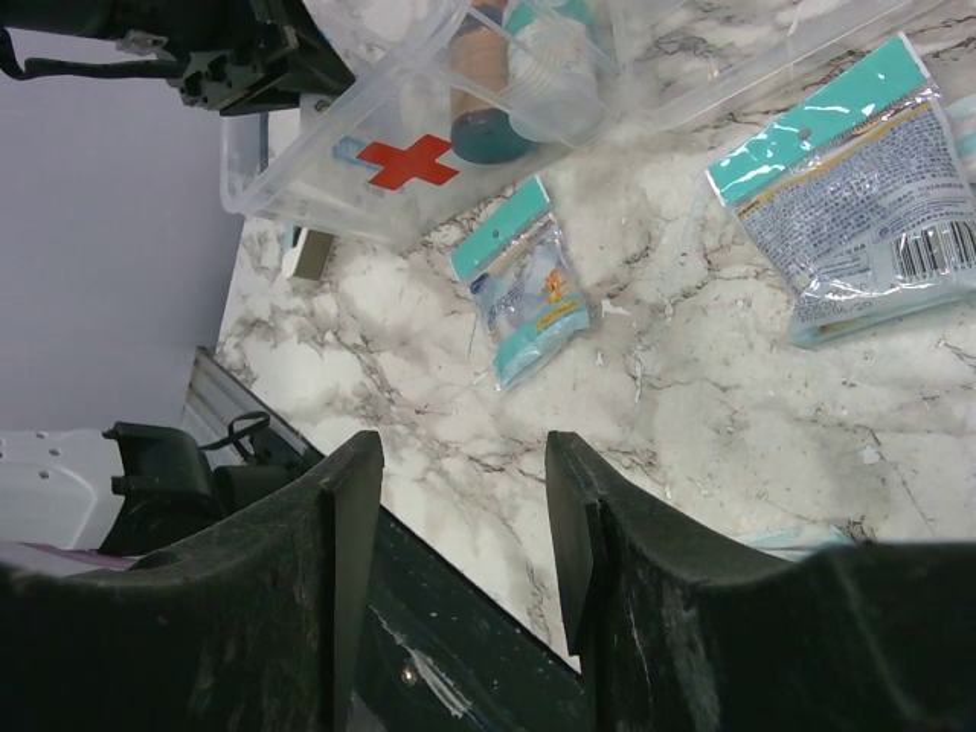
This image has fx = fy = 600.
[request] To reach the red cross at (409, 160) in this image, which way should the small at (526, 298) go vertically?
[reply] Up.
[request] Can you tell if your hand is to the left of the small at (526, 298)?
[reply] Yes.
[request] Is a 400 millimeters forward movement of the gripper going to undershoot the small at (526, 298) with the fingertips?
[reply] No.
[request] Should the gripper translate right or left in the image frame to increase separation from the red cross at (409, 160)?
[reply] Right.
